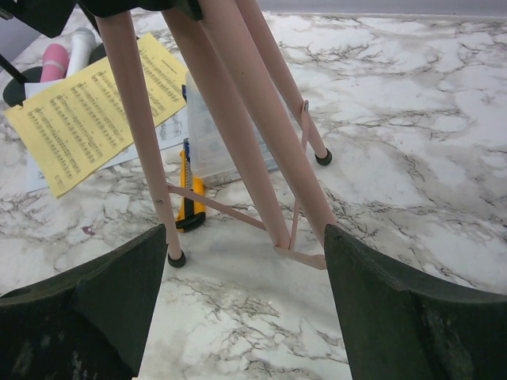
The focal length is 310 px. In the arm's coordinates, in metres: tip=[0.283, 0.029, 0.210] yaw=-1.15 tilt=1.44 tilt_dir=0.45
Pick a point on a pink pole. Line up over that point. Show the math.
Pink pole: at (116, 28)
Spot straight below the gripper: (292, 314)
Error right in the image ≈ -0.034 m
Error up in the image ≈ 0.058 m
Image right, in the arm's axes = (cos(yaw), sin(yaw)) = (cos(-1.15), sin(-1.15)) = (0.408, -0.913)
Image up, in the arm's axes = (-sin(yaw), cos(yaw)) = (0.913, 0.408)
Move = error right × image right + error up × image up = -0.034 × (0.408, -0.913) + 0.058 × (0.913, 0.408) = (0.039, 0.055) m
Goal = tip + move = (0.283, 0.029) + (0.039, 0.055) = (0.322, 0.084) m
Distance to move = √(0.039² + 0.055²) = 0.067 m
Lined up before the move (within 0.02 m)? 0.067 ≥ 0.02, so no
